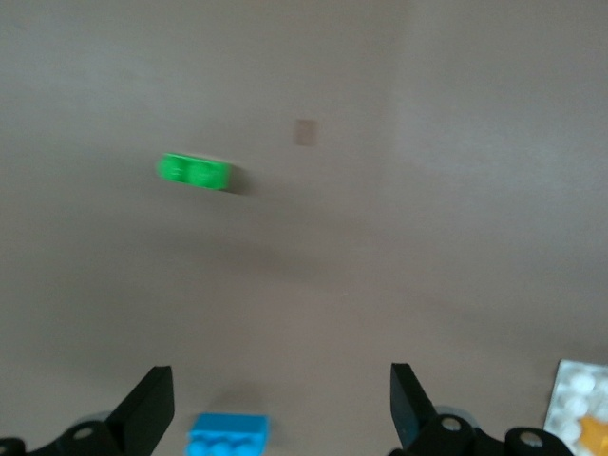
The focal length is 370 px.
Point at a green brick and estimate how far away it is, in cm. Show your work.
Location: (188, 170)
Edge pixels: (158, 163), (228, 177)
Size in pixels = sqrt((228 - 158)**2 + (177 - 163)**2) = 71 px
Actual size ~ 7.8 cm
Distance = focal length * actual size / size in pixels = 370 * 7.8 / 71 = 40.6 cm
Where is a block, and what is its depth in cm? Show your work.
Location: (218, 434)
Edge pixels: (188, 434), (268, 434)
Size in pixels = 268 - 188 = 80 px
Actual size ~ 10.2 cm
Distance = focal length * actual size / size in pixels = 370 * 10.2 / 80 = 47.2 cm
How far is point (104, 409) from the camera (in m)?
0.527
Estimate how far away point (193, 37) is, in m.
0.422
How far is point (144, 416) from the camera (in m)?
0.123
